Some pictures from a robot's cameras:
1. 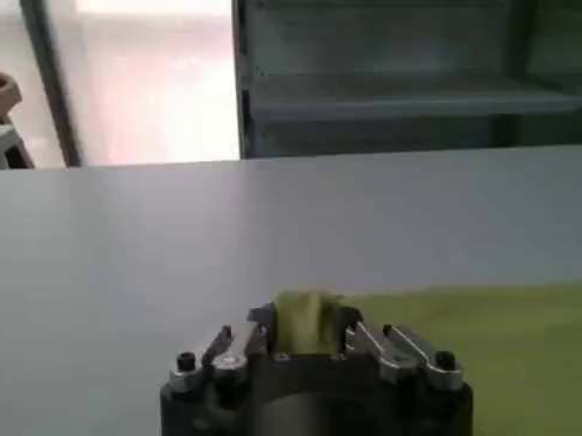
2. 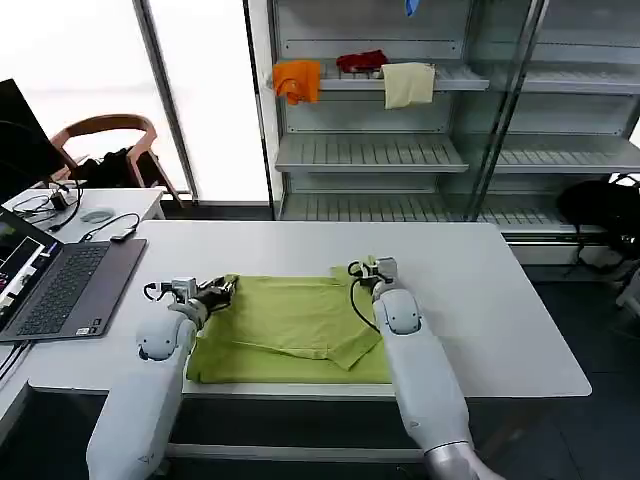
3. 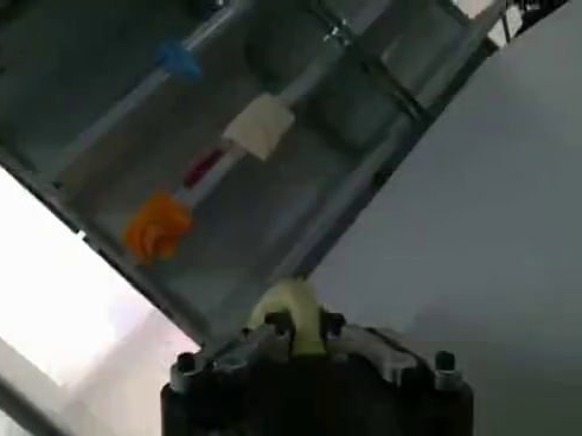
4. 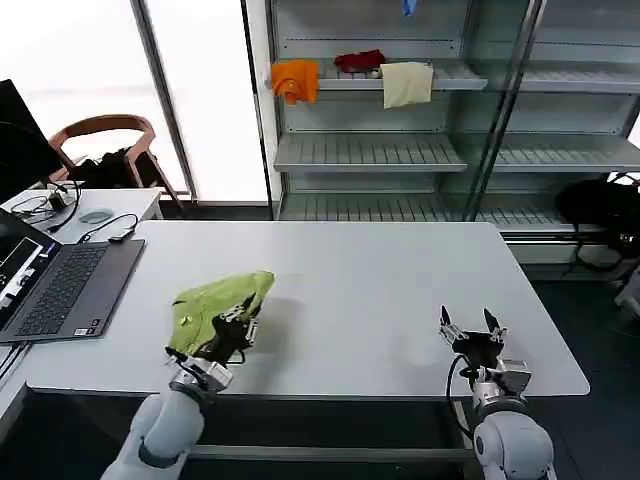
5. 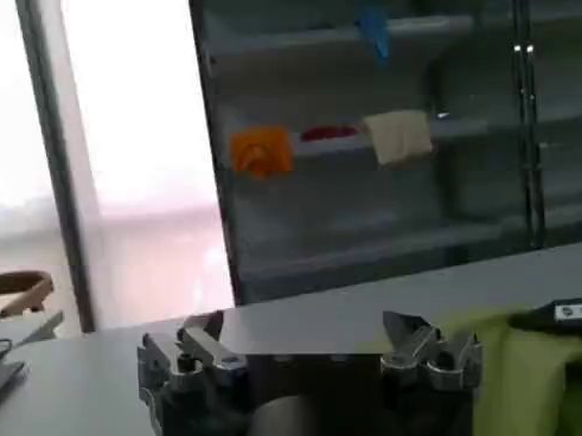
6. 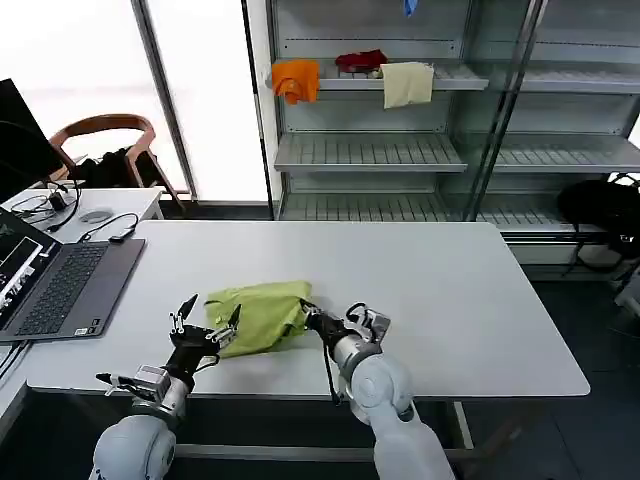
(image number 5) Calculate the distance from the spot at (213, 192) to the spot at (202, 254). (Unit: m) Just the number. 0.28
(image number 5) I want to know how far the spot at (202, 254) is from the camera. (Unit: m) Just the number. 1.76
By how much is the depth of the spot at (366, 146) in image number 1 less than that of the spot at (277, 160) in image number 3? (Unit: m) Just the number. 0.21
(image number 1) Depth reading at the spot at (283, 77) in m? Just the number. 1.25
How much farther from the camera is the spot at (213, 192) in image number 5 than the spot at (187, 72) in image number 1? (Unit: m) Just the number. 0.29
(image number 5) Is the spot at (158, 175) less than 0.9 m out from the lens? no
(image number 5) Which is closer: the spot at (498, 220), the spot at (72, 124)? spot at (498, 220)
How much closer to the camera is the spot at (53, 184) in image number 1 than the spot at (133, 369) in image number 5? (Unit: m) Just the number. 0.08
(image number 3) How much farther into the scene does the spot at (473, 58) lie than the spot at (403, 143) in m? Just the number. 0.54
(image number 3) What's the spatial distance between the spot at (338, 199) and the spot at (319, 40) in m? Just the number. 0.52
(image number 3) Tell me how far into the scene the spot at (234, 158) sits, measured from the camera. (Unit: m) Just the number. 1.22
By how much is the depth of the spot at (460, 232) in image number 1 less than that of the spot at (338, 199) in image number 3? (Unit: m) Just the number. 0.99
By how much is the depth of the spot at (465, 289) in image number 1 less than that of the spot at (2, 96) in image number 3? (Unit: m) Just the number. 1.15
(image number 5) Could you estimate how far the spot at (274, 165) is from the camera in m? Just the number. 1.19
